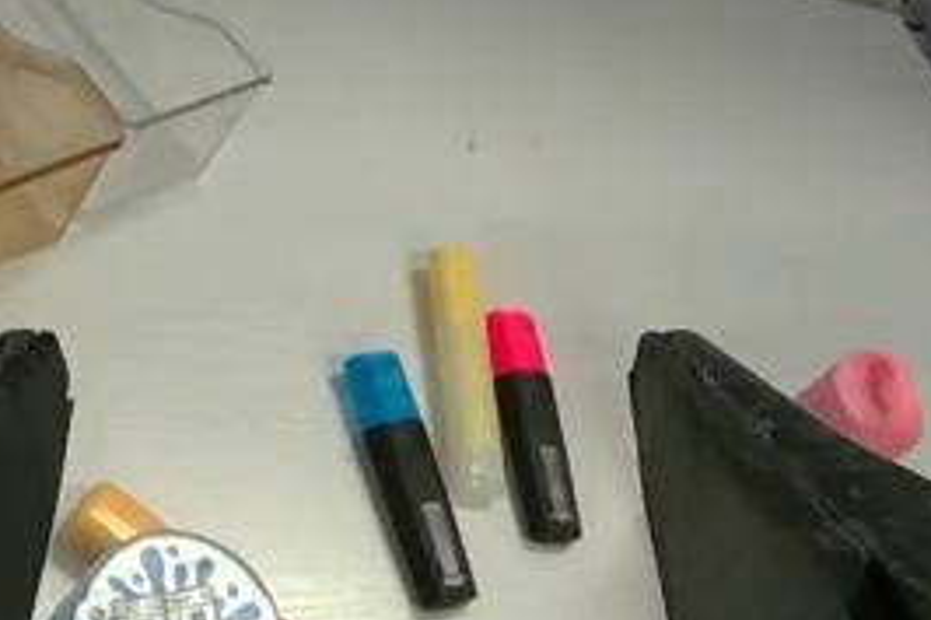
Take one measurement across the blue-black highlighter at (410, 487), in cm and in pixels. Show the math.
Real span ≈ 10.4 cm
Edge pixels: (369, 355), (447, 606)
Apparent span = √((447 − 369)² + (606 − 355)²) = 263 px
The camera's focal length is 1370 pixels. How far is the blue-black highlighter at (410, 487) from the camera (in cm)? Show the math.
Depth = focal length × real span / apparent span = 1370 × 10.4 / 263 = 54.2 cm
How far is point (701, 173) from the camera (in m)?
0.776
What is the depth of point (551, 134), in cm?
73.1
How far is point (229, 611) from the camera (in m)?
0.399
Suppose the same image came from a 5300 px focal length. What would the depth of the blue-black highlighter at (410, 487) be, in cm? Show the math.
Depth = focal length × real span / apparent span = 5300 × 10.4 / 263 = 209.6 cm
